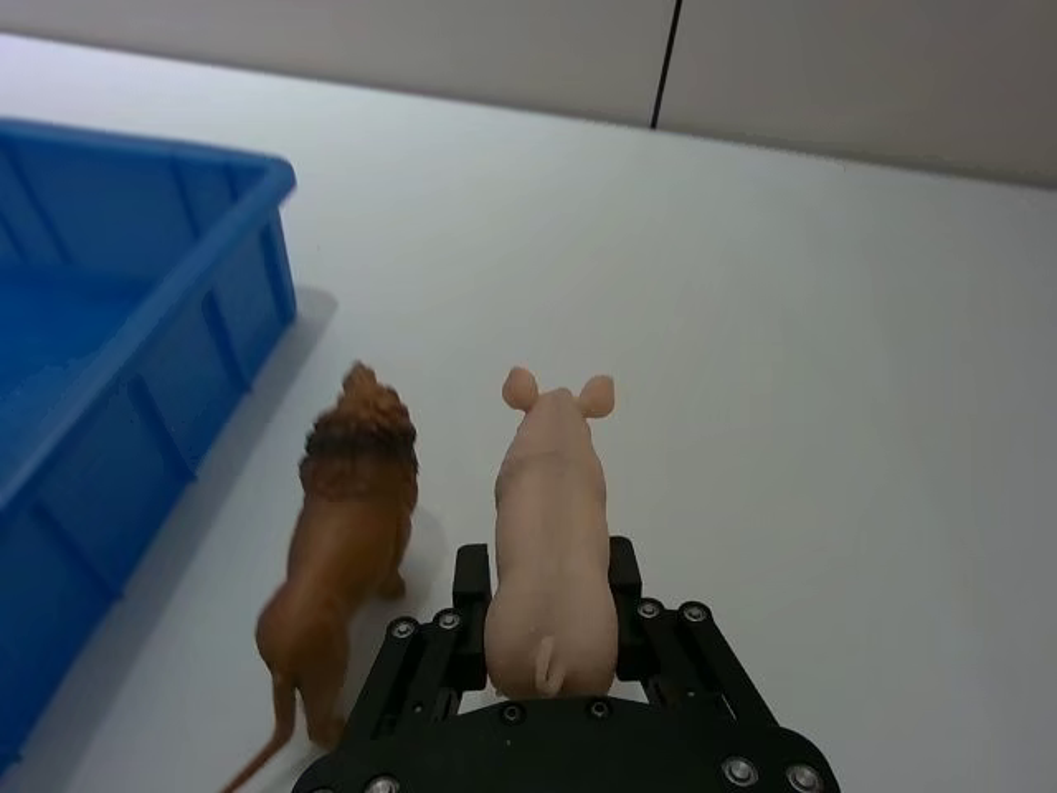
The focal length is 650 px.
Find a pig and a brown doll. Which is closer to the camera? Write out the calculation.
Pig: at (552, 612), depth ≈ 13.8 cm
Brown doll: at (357, 463), depth ≈ 17.6 cm
Depths: 13.8 < 17.6
Closer to the camera: pig
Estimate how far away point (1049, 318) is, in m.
0.34
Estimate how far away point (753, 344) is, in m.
0.32
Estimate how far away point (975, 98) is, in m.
0.43
